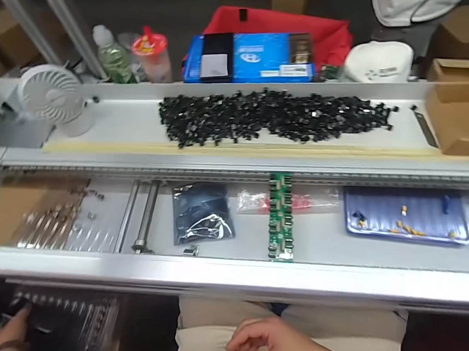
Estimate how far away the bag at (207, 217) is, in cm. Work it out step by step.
Opposite edges: (203, 182), (203, 240)
Physical size ≈ 13.7 cm
Apparent size = 240 - 182 = 58 px
Focal length ≈ 270 px
Distance = focal length * physical size / apparent size = 270 * 13.7 / 58 = 63.8 cm
